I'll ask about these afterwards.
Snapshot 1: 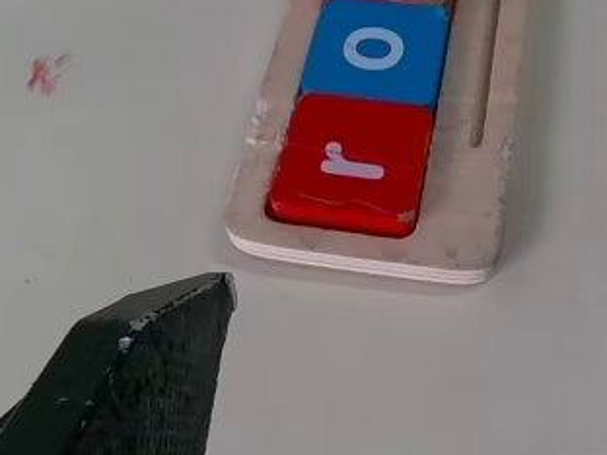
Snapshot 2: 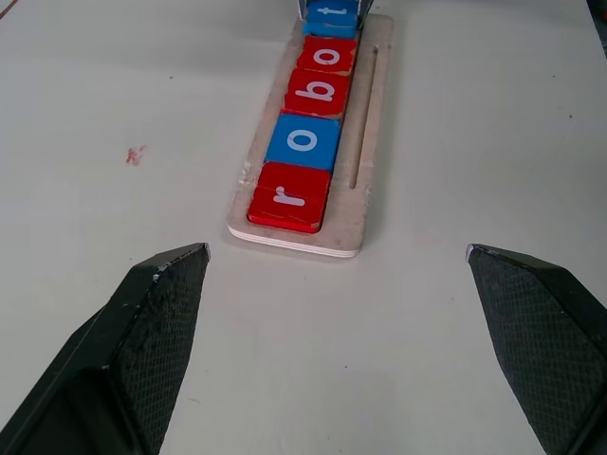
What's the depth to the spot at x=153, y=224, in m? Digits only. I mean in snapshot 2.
0.162

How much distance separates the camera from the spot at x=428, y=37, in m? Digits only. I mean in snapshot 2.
0.230

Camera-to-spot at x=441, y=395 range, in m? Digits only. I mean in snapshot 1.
0.148

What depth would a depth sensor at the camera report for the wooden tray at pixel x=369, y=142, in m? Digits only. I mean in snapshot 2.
0.183

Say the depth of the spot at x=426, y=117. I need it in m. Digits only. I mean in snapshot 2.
0.197

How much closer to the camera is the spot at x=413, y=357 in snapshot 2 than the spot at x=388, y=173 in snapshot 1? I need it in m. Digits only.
0.026

